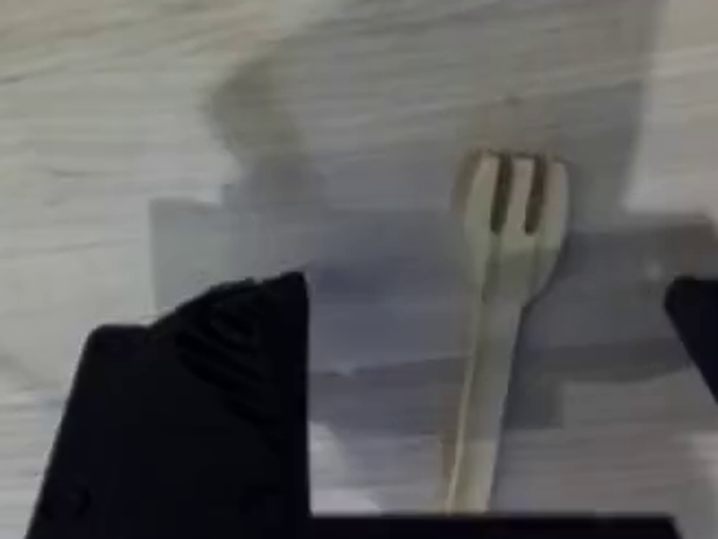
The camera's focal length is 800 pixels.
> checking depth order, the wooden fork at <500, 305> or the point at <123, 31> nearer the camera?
the point at <123, 31>
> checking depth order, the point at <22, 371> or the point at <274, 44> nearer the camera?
the point at <274, 44>
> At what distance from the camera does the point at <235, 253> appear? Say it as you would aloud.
twenty-one centimetres
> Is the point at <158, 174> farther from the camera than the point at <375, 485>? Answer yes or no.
no
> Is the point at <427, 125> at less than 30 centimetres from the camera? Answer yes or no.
yes
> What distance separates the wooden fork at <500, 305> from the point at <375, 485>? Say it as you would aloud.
seven centimetres
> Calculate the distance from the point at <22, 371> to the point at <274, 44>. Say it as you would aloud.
twelve centimetres
